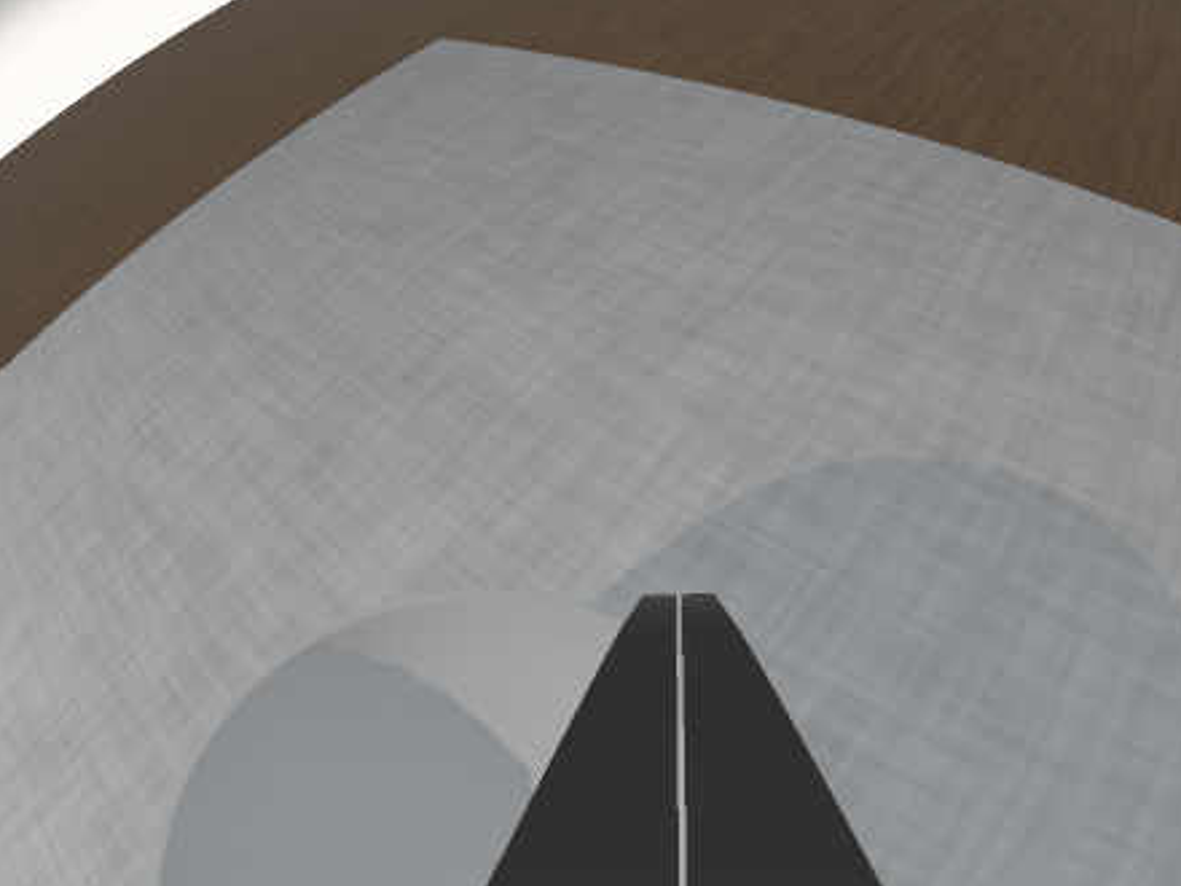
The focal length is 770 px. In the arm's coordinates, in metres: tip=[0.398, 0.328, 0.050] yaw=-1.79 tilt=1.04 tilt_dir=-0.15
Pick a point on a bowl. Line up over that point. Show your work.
Bowl: at (371, 796)
Where the gripper would land, going straight down: (704, 683)
Offset right in the picture ~ -0.103 m
Offset up in the picture ~ -0.023 m
Picture right, in the arm's axes = (cos(yaw), sin(yaw)) = (cos(-1.79), sin(-1.79)) = (-0.217, -0.976)
Picture up, in the arm's axes = (-sin(yaw), cos(yaw)) = (0.976, -0.217)
Move = offset right * picture right + offset up * picture up = -0.103 * (-0.217, -0.976) + (-0.023) * (0.976, -0.217) = (0.000, 0.106) m
Target = tip + move = (0.398, 0.328) + (0.000, 0.106) = (0.398, 0.434) m
Length of the move = sqrt(0.000**2 + 0.106**2) = 0.106 m
Lined up already (within 0.02 m)? 0.106 >= 0.02, so no
